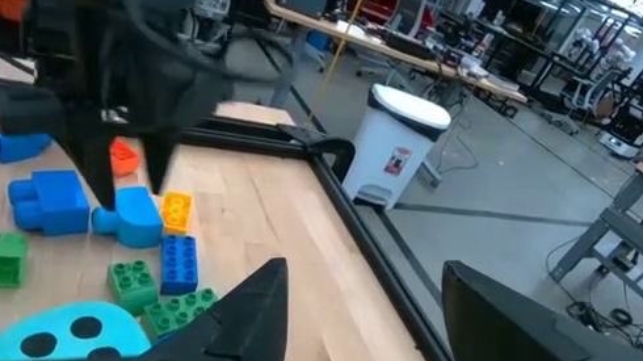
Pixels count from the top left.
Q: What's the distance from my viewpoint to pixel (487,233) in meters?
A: 2.67 meters
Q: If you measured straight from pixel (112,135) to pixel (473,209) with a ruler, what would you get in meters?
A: 2.85 meters
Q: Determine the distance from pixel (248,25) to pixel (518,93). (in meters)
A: 2.34 meters
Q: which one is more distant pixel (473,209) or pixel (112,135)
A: pixel (473,209)
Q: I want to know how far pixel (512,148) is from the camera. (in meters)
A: 4.46 meters
